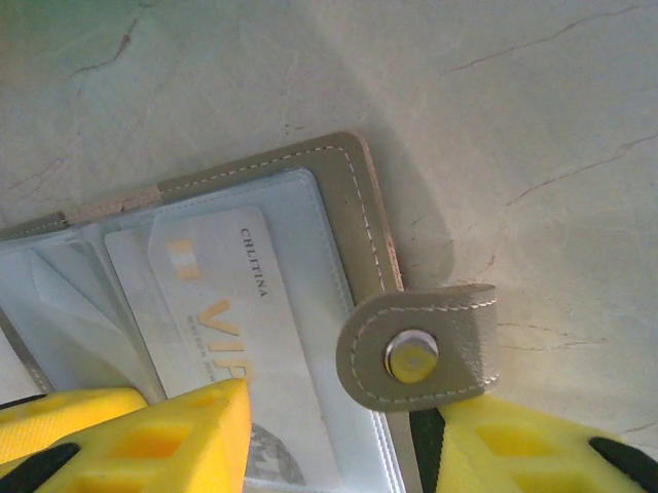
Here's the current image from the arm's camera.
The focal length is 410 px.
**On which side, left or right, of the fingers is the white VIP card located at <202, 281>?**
Looks like left.

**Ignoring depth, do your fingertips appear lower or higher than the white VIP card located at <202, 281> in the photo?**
The fingertips are lower in the photo.

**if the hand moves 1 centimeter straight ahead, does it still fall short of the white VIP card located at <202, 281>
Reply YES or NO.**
YES

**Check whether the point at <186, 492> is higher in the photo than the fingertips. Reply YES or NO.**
NO.

